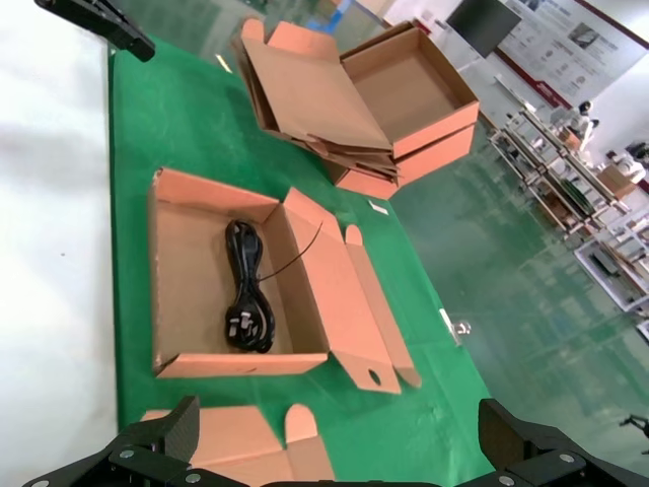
I want to know how far pixel column 601, row 19 is from pixel column 115, row 128. I need it in mm. A rough figure will do.
Answer: 7642
If you measured straight from pixel column 145, row 327 to pixel column 445, row 341 with a ruler, what would you get in mm? A rough figure will do.
Answer: 532
Which one is deeper in the image, pixel column 601, row 19 or pixel column 145, row 327?
Answer: pixel column 601, row 19
please estimate depth for pixel column 445, row 341
I need it in mm. A rough figure will do.
Answer: 737
